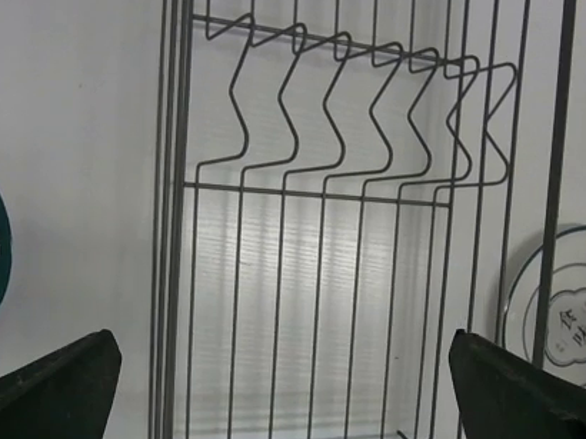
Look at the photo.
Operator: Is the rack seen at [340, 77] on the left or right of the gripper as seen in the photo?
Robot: Right.
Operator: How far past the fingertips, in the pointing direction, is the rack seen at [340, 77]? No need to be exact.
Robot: 30 cm.
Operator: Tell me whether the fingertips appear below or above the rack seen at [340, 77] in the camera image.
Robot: Below.
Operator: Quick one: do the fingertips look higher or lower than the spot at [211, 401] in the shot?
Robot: Higher.
